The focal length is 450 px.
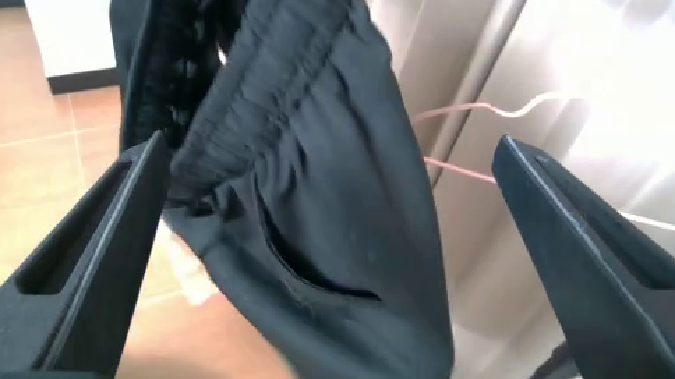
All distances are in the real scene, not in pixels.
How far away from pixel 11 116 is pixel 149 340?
44.75 inches

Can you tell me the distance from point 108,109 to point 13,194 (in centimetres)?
53.7

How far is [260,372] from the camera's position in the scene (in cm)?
125.0

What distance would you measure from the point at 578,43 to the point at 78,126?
1725 millimetres

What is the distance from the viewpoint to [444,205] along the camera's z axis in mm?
1033

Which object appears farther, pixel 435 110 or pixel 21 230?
pixel 21 230

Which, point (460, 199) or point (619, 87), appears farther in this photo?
point (460, 199)

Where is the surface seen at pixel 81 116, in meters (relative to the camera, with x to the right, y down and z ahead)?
(-1.052, -0.300, 1.743)

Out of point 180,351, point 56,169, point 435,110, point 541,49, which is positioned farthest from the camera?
point 56,169

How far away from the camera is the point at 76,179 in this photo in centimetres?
152.6

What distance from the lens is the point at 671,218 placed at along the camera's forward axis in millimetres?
652

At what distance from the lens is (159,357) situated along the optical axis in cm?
121.8

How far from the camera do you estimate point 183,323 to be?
129.4 centimetres

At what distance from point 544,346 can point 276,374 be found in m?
0.687

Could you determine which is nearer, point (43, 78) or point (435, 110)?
point (435, 110)

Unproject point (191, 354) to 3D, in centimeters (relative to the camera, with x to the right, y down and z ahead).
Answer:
(-41.1, 46.4, 124.3)

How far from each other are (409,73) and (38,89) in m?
1.651

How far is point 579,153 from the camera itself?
2.362 feet

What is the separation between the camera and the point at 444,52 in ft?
3.080

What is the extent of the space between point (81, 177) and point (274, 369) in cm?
96.2

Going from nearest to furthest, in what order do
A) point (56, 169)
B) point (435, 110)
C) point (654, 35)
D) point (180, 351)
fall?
point (654, 35), point (435, 110), point (180, 351), point (56, 169)

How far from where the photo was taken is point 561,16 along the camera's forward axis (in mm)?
695

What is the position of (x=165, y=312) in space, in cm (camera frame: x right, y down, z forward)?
(-51.3, 36.7, 130.4)
